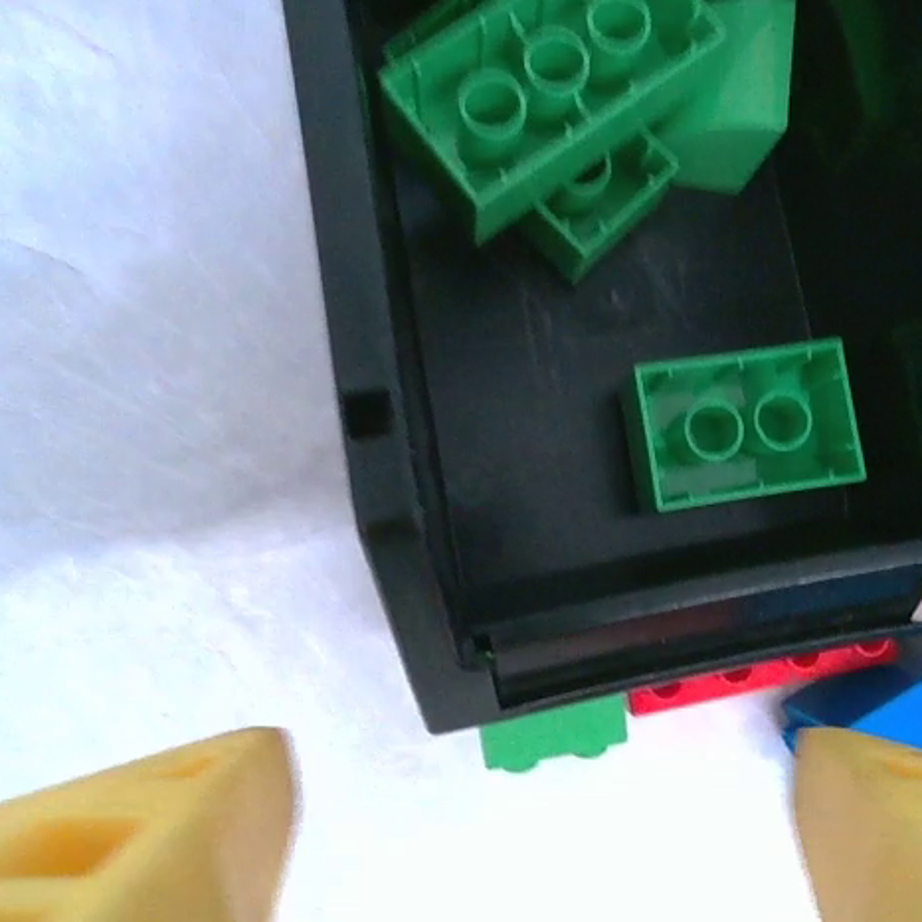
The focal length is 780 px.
**Question:** In the image, which direction should the long red lego at [822, 663] be nudged to increase its distance from the green lego at [580, 731], left or right?
[A] left [B] right
**Answer:** B

**Question:** Sweeping a ruler's edge bottom-to-top across the picture, which object does it meet first, the green brick at [584, 218] or the green lego at [580, 731]?
[A] the green brick [B] the green lego
**Answer:** B

**Question:** After releasing the long red lego at [822, 663], which way in the camera image should the wrist move to get to the green lego at [580, 731], left or right?
[A] right [B] left
**Answer:** B

**Question:** If the picture were flipped upside down, would the green brick at [584, 218] be below the long red lego at [822, 663]?
[A] yes [B] no
**Answer:** A

